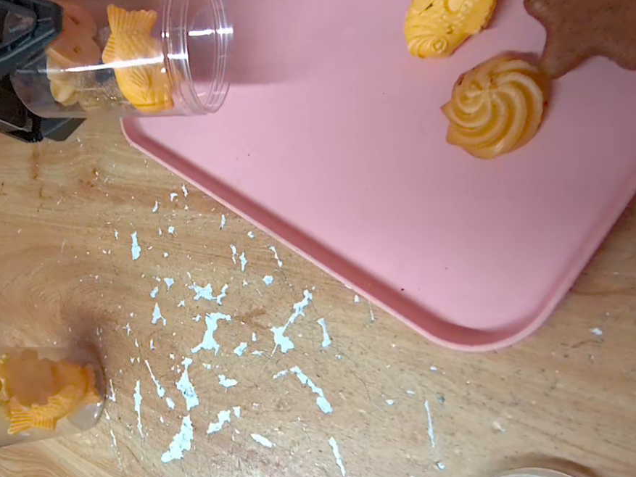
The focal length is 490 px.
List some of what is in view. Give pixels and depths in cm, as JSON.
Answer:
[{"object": "cookies", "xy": [133, 56], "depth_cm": 26.8}, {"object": "brown star", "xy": [605, 6], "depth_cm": 22.9}]

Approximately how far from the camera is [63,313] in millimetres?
377

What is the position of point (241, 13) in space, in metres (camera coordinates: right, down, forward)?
(-0.054, -0.135, 0.332)

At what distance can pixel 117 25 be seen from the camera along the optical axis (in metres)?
0.267

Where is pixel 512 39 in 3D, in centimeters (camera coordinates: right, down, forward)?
(8.2, -8.1, 25.7)

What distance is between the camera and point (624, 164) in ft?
0.761

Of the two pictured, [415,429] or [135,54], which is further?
[135,54]

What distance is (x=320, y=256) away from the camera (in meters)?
0.277

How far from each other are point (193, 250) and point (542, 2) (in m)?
0.215

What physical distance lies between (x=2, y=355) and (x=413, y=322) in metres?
0.258

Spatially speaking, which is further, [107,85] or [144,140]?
[144,140]

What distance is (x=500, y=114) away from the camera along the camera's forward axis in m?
0.243

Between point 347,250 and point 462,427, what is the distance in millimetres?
98

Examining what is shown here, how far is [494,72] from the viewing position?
247 millimetres

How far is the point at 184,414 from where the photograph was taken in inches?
12.06

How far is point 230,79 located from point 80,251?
0.182 meters

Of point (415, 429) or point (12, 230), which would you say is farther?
point (12, 230)

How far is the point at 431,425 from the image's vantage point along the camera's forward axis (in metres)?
0.244
